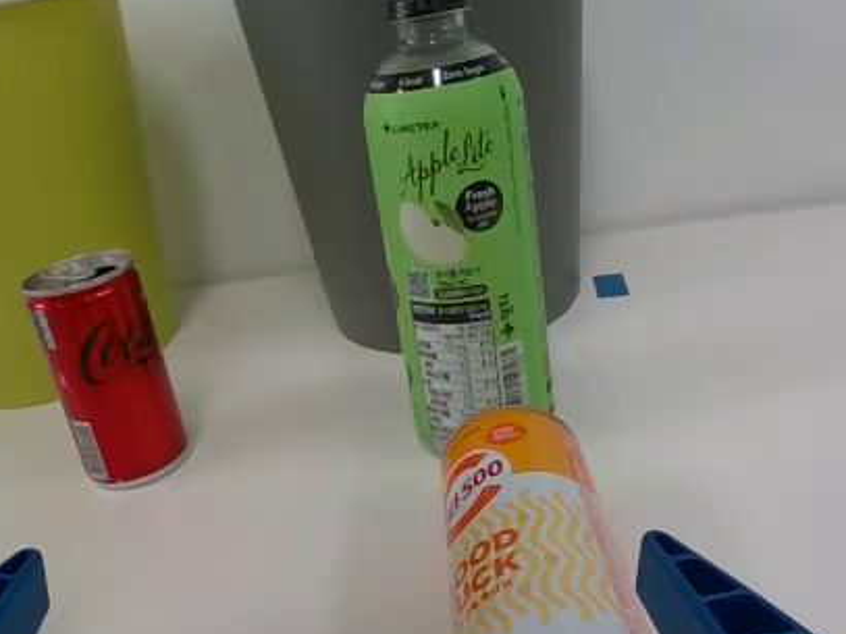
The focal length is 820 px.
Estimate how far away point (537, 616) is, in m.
0.200
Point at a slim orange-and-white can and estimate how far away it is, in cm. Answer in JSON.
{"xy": [549, 614], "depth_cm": 19.9}
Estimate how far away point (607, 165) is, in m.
0.585
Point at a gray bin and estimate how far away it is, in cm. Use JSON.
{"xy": [319, 77], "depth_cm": 40.9}
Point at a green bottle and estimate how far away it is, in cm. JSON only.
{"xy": [460, 221], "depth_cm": 31.1}
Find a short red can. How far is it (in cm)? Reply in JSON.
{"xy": [107, 366], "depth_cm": 36.7}
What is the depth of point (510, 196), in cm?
31.2
